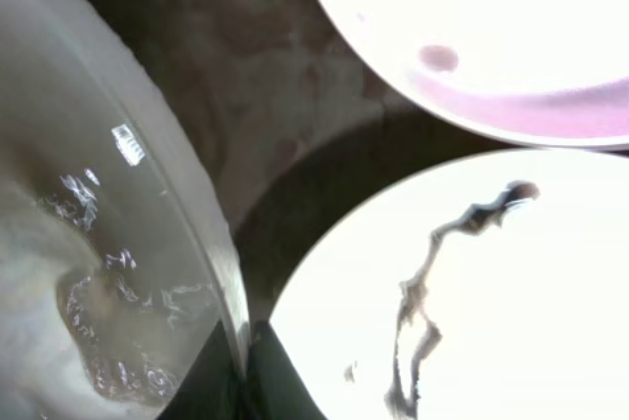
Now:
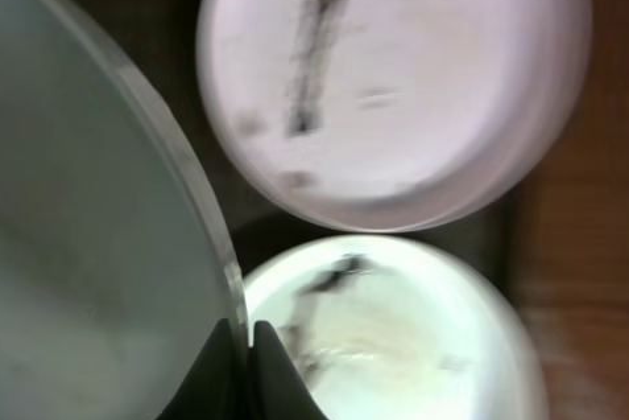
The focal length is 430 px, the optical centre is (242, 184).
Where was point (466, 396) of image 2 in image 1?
out of view
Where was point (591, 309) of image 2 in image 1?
out of view
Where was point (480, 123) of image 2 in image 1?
out of view
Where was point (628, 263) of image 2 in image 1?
out of view
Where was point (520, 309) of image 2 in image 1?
out of view
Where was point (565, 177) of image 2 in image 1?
out of view
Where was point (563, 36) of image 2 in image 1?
out of view
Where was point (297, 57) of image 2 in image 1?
out of view
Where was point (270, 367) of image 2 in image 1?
on the gripper
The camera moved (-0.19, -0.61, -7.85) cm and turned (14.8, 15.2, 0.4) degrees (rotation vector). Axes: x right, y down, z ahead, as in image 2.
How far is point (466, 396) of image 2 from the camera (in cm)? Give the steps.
Same point in image 1: out of view, so can't triangulate
Depth ≈ 25.2 cm
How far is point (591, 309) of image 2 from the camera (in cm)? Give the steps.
Same point in image 1: out of view, so can't triangulate
Depth ≈ 25.9 cm
